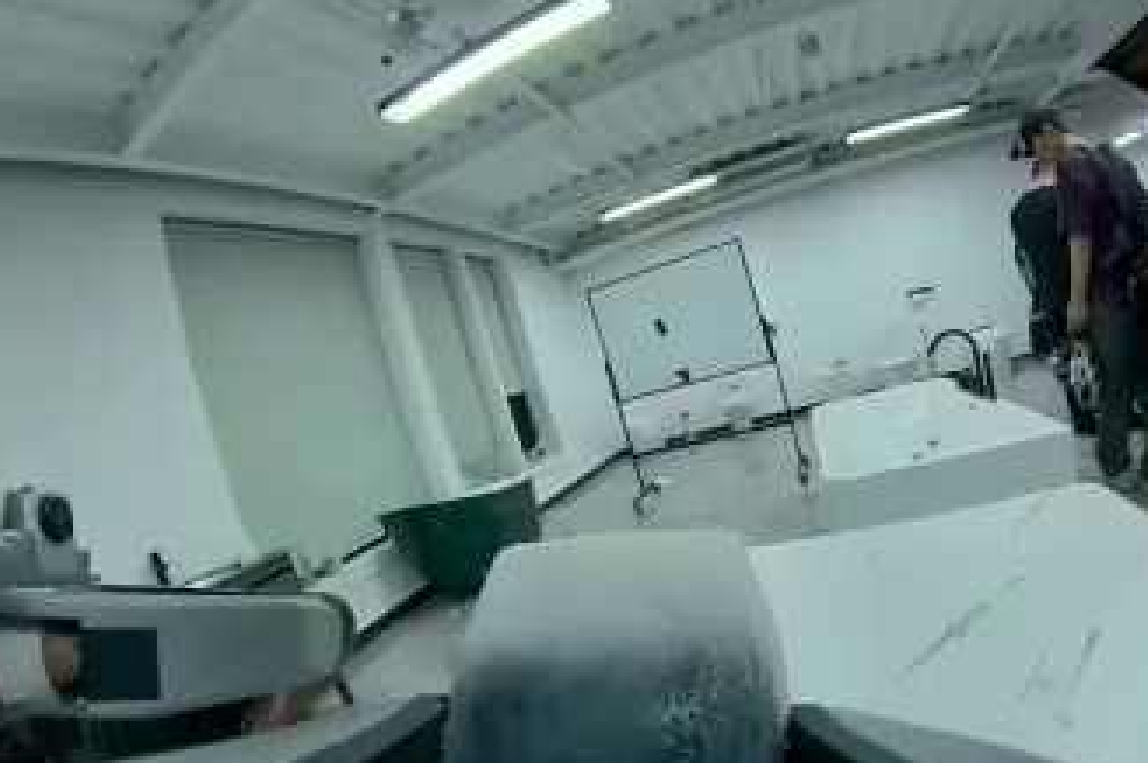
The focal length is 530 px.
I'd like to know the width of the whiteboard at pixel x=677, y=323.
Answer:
approx. 45.5 inches
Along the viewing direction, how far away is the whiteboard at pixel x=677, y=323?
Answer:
approx. 148.0 inches
